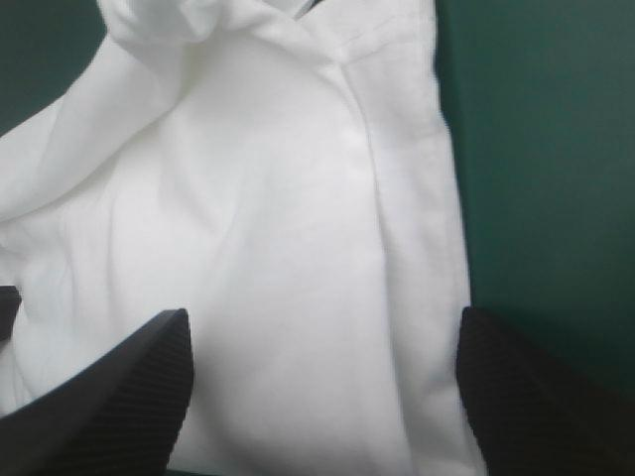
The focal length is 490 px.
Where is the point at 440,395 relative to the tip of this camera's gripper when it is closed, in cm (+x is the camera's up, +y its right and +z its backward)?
(-1.4, 3.0, -0.3)

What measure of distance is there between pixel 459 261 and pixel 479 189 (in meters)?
0.020

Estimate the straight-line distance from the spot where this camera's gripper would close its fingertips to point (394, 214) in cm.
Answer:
4.1

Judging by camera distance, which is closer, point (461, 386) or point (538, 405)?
point (538, 405)

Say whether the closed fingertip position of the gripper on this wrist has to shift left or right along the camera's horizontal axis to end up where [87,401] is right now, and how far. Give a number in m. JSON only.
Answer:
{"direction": "left", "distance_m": 0.038}

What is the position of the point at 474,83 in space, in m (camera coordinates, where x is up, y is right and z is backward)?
(0.036, 0.043, -0.134)

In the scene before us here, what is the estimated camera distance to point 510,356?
94mm

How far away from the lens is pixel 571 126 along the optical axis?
0.118 metres

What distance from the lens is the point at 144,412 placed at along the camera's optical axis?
0.308 ft

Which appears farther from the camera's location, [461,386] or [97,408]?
[461,386]

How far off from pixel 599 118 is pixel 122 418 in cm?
11.8

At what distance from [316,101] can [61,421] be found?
4.39 inches

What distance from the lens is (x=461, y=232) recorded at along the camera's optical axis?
131 millimetres

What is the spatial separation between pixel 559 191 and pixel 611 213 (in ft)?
0.040

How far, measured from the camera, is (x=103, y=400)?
7.9 centimetres

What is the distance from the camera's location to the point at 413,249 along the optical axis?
0.438ft

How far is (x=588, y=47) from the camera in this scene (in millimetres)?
117

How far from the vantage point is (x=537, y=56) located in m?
0.124

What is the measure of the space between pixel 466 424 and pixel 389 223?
55 millimetres

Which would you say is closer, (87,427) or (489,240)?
(87,427)

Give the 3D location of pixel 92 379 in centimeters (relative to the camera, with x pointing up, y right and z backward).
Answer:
(-2.9, -3.9, -8.6)

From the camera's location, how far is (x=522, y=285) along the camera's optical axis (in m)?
0.123

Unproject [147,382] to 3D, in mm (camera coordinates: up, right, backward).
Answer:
(-32, -32, -95)

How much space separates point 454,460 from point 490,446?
2.3cm

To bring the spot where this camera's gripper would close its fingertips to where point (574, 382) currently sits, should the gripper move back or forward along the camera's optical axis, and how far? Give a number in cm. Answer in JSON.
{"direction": "back", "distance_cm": 3.8}
